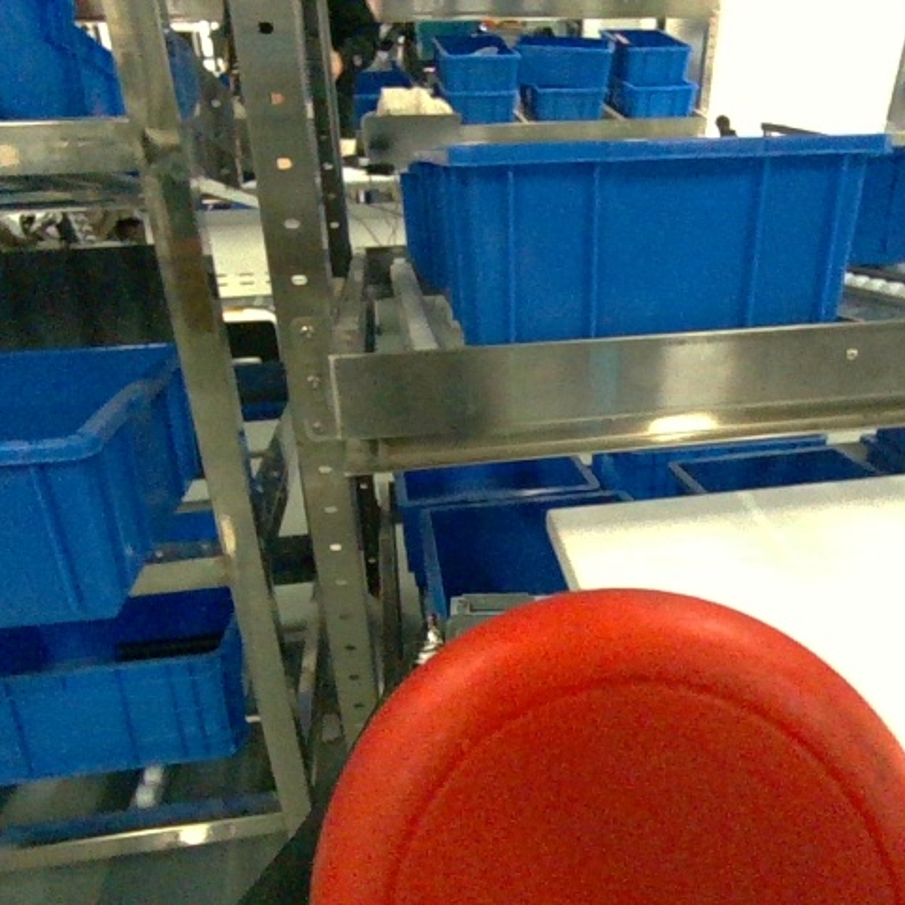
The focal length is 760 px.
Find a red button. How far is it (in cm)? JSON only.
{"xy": [628, 756], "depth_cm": 7.0}
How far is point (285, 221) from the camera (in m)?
0.634
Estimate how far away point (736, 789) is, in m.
0.067
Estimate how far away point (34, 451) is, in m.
0.565
